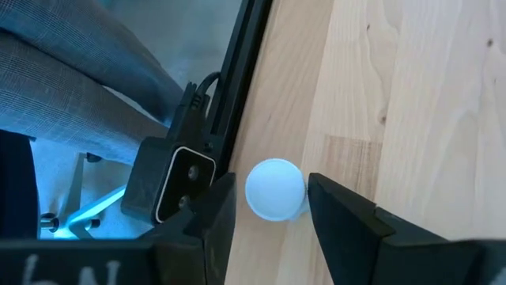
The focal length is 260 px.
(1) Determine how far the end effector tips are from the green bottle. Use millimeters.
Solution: 5 mm
